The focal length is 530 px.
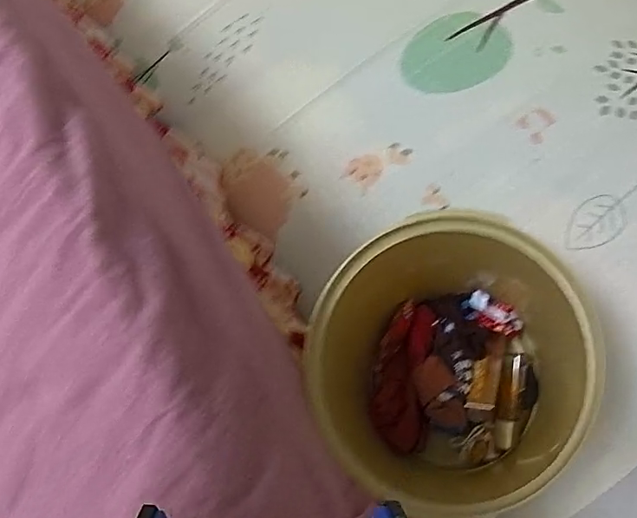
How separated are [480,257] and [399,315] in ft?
0.490

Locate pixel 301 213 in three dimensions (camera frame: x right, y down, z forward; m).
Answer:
(-0.026, -0.070, 0.825)

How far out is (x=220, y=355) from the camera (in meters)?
0.323

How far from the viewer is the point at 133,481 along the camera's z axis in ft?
0.829

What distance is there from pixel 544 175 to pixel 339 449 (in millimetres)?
521

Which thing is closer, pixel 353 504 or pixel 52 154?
pixel 353 504

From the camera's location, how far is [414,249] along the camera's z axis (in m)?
0.533

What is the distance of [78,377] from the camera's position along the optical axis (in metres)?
0.284

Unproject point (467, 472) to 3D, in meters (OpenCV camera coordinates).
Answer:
(0.194, 0.260, 0.616)

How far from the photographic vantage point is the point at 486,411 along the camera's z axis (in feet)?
1.983

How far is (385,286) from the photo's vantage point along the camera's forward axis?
584mm

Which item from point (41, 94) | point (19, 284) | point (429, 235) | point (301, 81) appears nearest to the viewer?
point (19, 284)

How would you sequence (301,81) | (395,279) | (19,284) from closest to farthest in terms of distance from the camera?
(19,284) → (395,279) → (301,81)

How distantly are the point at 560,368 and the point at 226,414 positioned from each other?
44.0cm

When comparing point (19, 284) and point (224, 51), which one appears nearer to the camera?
point (19, 284)

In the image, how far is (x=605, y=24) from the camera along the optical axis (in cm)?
76.5

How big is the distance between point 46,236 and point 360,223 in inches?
20.67

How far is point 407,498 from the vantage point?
0.426 m

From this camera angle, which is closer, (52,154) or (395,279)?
(52,154)

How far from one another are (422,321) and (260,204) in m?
0.337

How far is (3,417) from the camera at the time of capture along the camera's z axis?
291 millimetres

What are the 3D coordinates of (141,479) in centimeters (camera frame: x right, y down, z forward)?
(-9.3, 11.4, 25.1)

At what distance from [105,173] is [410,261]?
0.320 m
